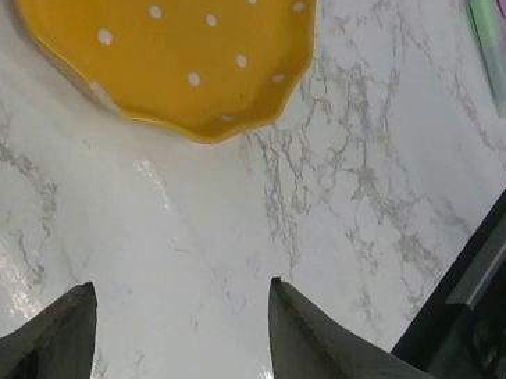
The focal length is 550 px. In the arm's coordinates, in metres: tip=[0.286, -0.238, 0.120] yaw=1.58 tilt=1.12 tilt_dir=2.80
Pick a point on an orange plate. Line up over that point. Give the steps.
Orange plate: at (173, 3)
Where the gripper would land: (38, 297)
Error right in the picture: about 0.060 m
Error up in the picture: about 0.151 m
Picture right, in the arm's axes = (cos(yaw), sin(yaw)) = (cos(1.58), sin(1.58)) = (-0.009, 1.000)
Picture up, in the arm's axes = (-sin(yaw), cos(yaw)) = (-1.000, -0.009)
Move = error right * picture right + error up * picture up = 0.060 * (-0.009, 1.000) + 0.151 * (-1.000, -0.009) = (-0.152, 0.059) m
New position = tip + move = (0.286, -0.238) + (-0.152, 0.059) = (0.134, -0.179) m
Distance to move = sqrt((-0.152)^2 + 0.059^2) = 0.163 m
Lined up before moving (within 0.02 m)? 0.163 >= 0.02, so no
